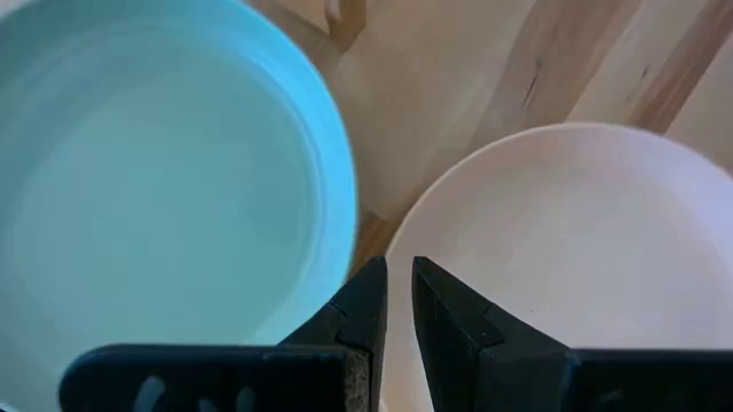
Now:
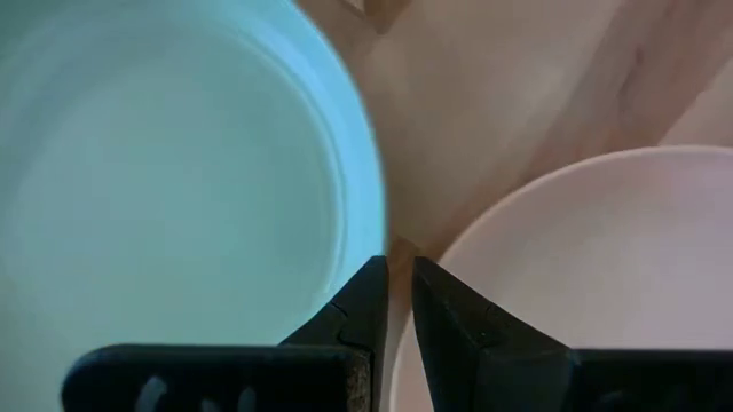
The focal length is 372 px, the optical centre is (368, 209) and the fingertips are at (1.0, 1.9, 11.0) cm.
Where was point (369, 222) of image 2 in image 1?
[344, 204]
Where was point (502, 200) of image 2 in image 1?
[446, 172]
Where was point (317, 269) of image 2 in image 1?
[300, 248]
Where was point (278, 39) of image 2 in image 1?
[266, 57]
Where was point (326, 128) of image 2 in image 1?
[305, 127]
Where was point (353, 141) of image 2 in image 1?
[328, 135]
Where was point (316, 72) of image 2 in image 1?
[298, 83]
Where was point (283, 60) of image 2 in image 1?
[269, 74]
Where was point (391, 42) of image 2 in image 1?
[352, 58]
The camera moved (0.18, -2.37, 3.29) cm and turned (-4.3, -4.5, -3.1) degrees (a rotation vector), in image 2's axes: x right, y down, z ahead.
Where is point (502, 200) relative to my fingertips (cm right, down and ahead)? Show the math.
In image 1: (446, 172)
Lens distortion: small
With the camera's turn undone = (446, 172) rotated by (4.3, 4.5, 3.1) degrees = (481, 148)
Parallax in y = 148 - 200 = -52 px
Pixels from centre = 148 - 209 = -61 px
Depth = (focal length * move down - pixels from centre * move ahead) / parallax = (372 * (-2.37) - (-61) * 3.29) / (-52) = (-881.64 - (-200.69)) / (-52) = -680.95 / (-52) = 13.1 cm
Right of the camera = (x - centre x) * depth / focal length = (502 - 368) * 13.1 / 372 = 4.7 cm
Down from the camera = (y - centre y) * depth / focal length = (200 - 209) * 13.1 / 372 = -0.3 cm
Offset = (right, down, depth) - fingertips = (4.7, -0.3, 13.1) - (1.0, 1.9, 11.0) = (3.7, -2.2, 2.1) cm
Is that point where the fingertips would close? no
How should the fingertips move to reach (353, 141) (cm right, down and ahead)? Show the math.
In image 1: (328, 135)
Lens distortion: small
With the camera's turn undone = (328, 135) rotated by (4.3, 4.5, 3.1) degrees = (362, 105)
Parallax in y = 105 - 141 = -36 px
Pixels from centre = 105 - 209 = -104 px
Depth = (focal length * move down - pixels from centre * move ahead) / parallax = (372 * (-2.37) - (-104) * 3.29) / (-36) = (-881.64 - (-342.16)) / (-36) = -539.48 / (-36) = 15.0 cm
Right of the camera = (x - centre x) * depth / focal length = (353 - 368) * 15.0 / 372 = -0.6 cm
Down from the camera = (y - centre y) * depth / focal length = (141 - 209) * 15.0 / 372 = -2.7 cm
Offset = (right, down, depth) - fingertips = (-0.6, -2.7, 15.0) - (1.0, 1.9, 11.0) = (-1.6, -4.6, 4.0) cm
Is that point where the fingertips would close? no
